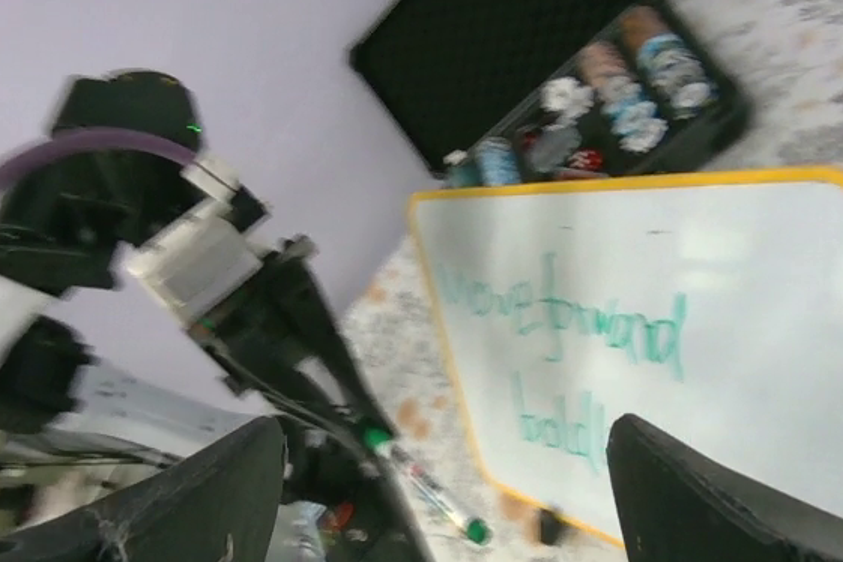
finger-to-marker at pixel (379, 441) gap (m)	0.230
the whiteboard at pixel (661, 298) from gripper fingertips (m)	0.250
